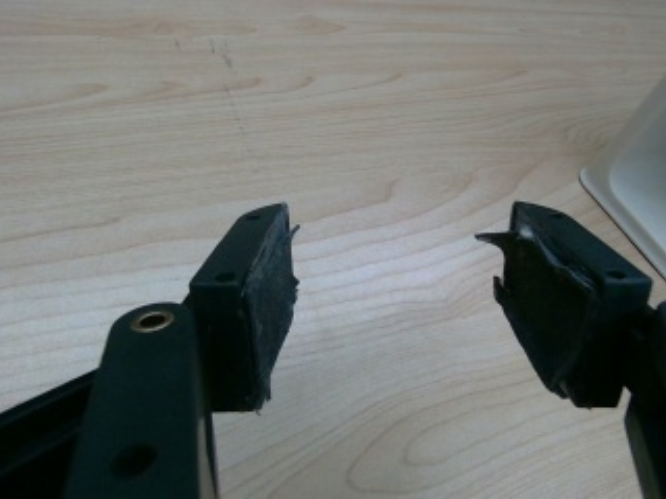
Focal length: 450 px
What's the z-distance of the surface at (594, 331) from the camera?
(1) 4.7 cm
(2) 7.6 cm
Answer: (2) 7.6 cm
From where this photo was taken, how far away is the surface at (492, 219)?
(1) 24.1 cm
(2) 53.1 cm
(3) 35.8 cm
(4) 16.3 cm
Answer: (1) 24.1 cm
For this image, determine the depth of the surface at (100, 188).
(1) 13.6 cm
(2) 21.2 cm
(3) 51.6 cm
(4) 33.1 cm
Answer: (2) 21.2 cm
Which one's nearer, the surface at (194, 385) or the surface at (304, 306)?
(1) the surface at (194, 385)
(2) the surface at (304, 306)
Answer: (1) the surface at (194, 385)
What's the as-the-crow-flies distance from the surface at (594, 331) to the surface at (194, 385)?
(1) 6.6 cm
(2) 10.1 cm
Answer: (1) 6.6 cm
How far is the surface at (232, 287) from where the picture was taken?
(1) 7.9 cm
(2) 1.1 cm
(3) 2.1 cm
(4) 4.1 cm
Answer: (1) 7.9 cm
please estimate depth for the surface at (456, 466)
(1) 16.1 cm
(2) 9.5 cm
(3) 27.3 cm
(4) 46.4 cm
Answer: (1) 16.1 cm
